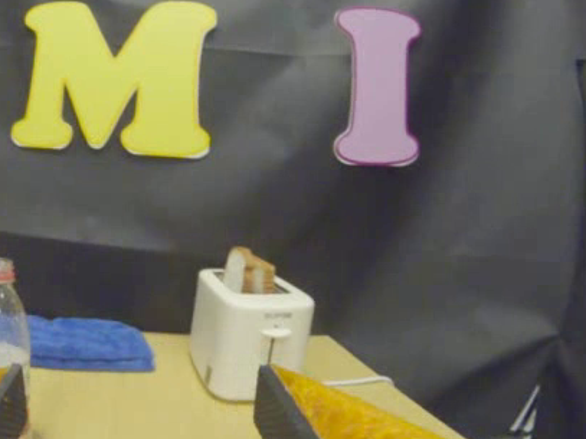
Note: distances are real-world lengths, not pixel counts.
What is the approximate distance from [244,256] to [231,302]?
0.116 m

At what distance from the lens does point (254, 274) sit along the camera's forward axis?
2.141 ft

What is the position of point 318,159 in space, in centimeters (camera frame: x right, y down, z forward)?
(4.5, -11.1, 76.8)

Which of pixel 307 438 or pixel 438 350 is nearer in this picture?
pixel 307 438

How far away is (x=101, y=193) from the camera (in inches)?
29.15

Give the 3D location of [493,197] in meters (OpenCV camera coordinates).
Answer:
(0.357, -0.031, 0.764)

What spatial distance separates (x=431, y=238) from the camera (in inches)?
31.01

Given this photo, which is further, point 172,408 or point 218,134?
point 218,134

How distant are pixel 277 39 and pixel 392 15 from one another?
215mm

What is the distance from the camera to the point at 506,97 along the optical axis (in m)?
0.750

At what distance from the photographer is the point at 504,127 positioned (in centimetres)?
75.4

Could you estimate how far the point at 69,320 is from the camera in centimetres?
69.4

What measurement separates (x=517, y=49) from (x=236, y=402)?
0.802 meters

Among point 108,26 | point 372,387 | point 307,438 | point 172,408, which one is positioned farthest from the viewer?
point 108,26

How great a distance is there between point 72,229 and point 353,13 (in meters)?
0.650

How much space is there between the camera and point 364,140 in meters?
0.754

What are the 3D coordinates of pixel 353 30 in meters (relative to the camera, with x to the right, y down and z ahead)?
(0.121, -0.353, 0.733)

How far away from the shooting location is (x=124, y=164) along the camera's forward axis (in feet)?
2.440

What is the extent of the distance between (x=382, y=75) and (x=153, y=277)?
0.553m

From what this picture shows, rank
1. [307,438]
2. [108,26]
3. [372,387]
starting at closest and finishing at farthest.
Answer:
1. [307,438]
2. [372,387]
3. [108,26]

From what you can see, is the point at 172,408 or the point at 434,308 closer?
the point at 172,408

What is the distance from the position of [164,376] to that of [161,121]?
0.468 meters

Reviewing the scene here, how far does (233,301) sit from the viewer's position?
1.854 ft
